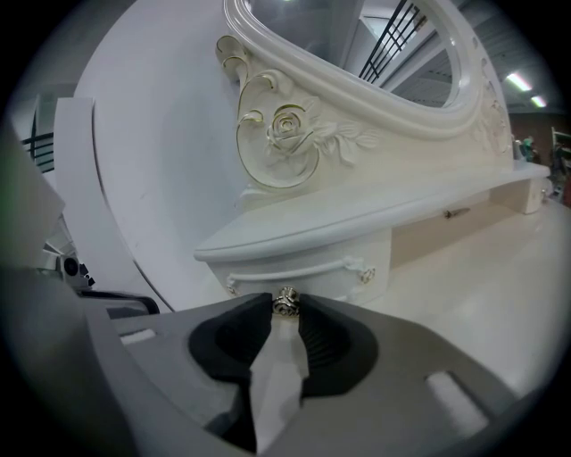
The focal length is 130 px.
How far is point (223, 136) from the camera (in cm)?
21.4
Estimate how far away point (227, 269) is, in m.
0.108
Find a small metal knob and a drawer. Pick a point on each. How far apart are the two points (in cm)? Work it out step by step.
Small metal knob: at (285, 301), depth ~ 8.5 cm
Drawer: at (300, 271), depth ~ 8.8 cm
Offset across the image ~ 2.3 cm
Depth offset = 8.8 - 8.5 = 0.3 cm
Straight-line distance = sqrt(offset across the image**2 + depth offset**2) = sqrt(2.3**2 + 0.3**2) = 2.3 cm
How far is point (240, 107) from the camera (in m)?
0.158
